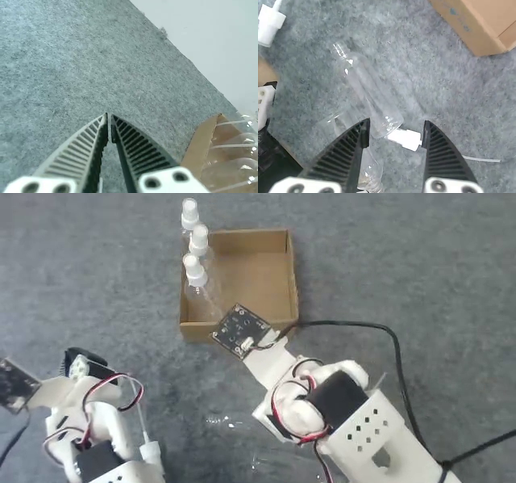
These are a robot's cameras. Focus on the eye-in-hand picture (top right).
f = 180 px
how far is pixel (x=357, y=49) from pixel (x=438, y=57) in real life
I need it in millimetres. About 101 millimetres
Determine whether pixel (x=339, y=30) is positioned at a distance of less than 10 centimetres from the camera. No
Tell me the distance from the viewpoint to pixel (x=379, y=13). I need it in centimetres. About 21.9 centimetres
